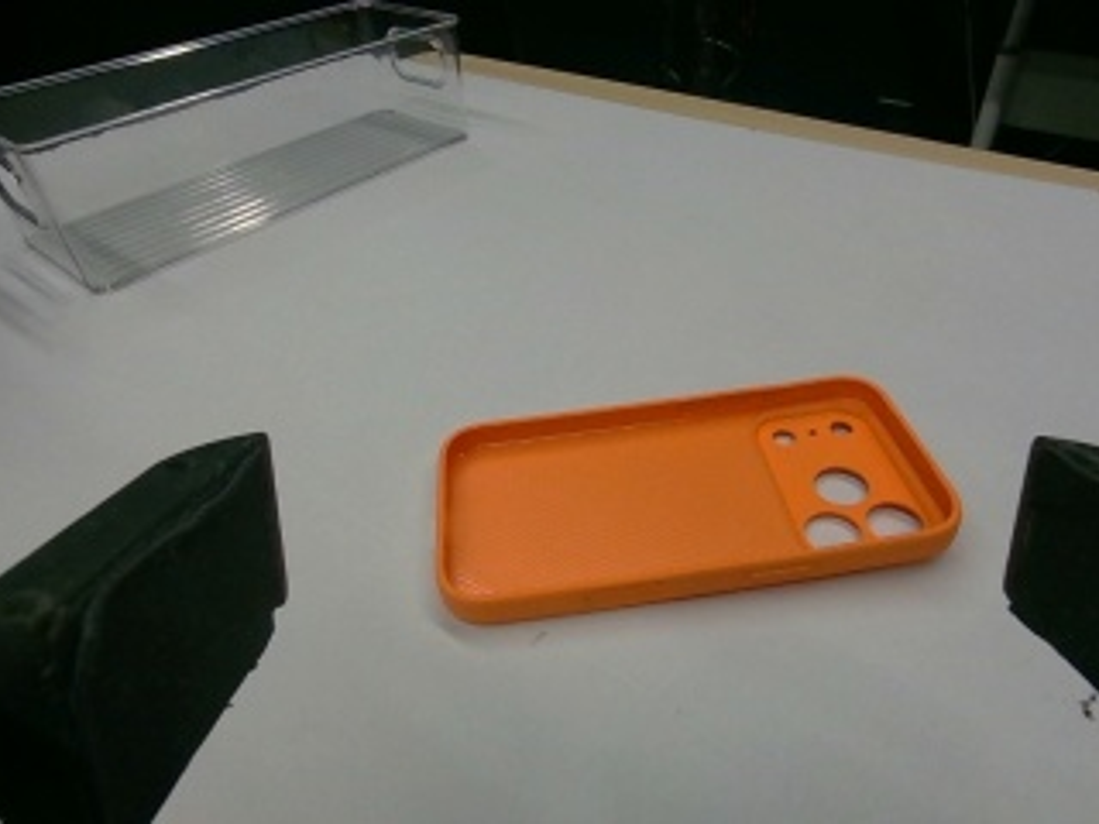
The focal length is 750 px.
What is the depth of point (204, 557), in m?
0.067
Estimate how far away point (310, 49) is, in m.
0.486
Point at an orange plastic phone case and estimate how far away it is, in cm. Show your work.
Location: (771, 485)
Opposite edges: (438, 530), (935, 464)
Span in pixels = sqrt((935 - 438)**2 + (530 - 464)**2) = 501 px
Real span ~ 15.3 cm
Distance = focal length * real span / span in pixels = 750 * 15.3 / 501 = 22.9 cm
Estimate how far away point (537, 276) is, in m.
0.352
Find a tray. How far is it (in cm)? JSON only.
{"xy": [145, 152], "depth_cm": 34.8}
